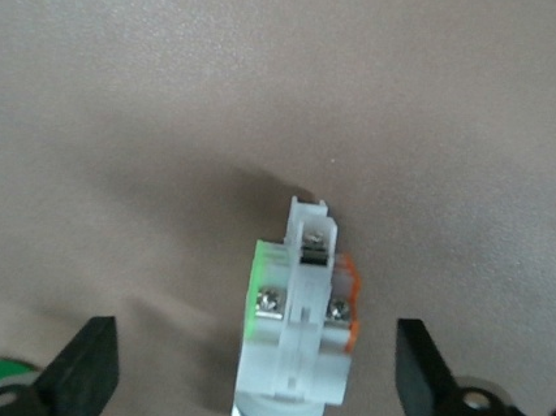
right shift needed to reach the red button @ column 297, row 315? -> yes
